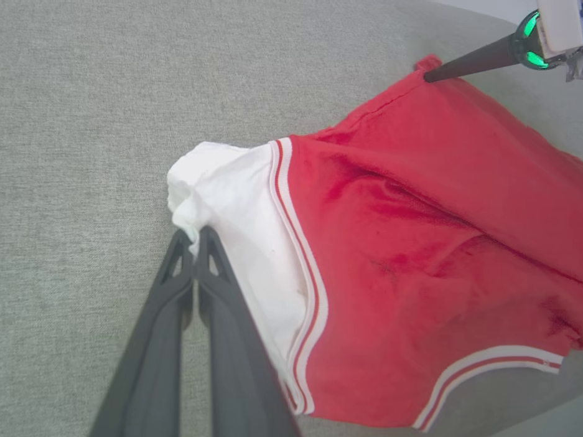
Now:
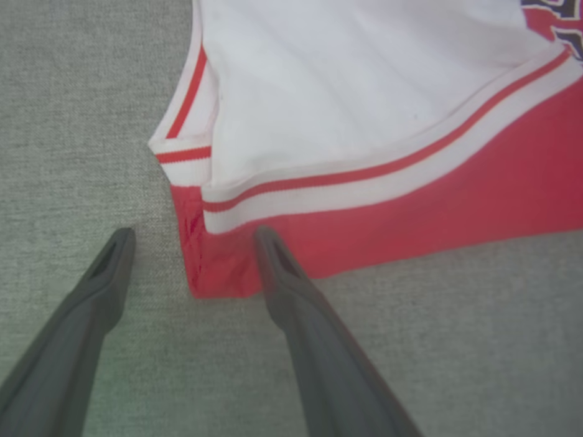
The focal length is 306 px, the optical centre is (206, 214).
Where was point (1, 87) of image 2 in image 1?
[11, 109]
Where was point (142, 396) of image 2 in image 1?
[99, 292]
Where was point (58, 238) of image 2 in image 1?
[48, 199]
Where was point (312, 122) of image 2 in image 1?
[203, 141]
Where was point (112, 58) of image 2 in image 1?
[87, 99]
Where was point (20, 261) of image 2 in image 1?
[22, 212]
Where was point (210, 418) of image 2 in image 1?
[142, 305]
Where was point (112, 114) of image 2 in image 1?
[86, 131]
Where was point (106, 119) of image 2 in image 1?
[82, 133]
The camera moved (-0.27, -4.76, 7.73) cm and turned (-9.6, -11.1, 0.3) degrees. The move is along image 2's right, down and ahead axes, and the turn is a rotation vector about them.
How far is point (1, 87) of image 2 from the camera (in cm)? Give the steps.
Match in image 1: (11, 109)
Lens distortion: small
Corrected for the turn = (11, 109) rotated by (9.6, 11.1, -0.3) degrees = (75, 62)
Shift in x = 75 − 1 = 74 px
Pixels from centre = 75 − 206 = -131 px
Depth = (focal length × move right − pixels from centre × move ahead) ÷ shift = (306 × (-0.27) − (-131) × 7.73) ÷ 74 = (-82.62 − (-1012.63)) ÷ 74 = 930.01 ÷ 74 = 12.6 cm
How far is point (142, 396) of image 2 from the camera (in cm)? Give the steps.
Match in image 1: (99, 292)
Lens distortion: small
Corrected for the turn = (99, 292) rotated by (9.6, 11.1, -0.3) degrees = (164, 237)
Shift in y = 237 − 396 = -159 px
Pixels from centre = 237 − 214 = 23 px
Depth = (focal length × move down − pixels from centre × move ahead) ÷ shift = (306 × (-4.76) − 23 × 7.73) ÷ (-159) = (-1456.56 − 177.79) ÷ (-159) = -1634.35 ÷ (-159) = 10.3 cm
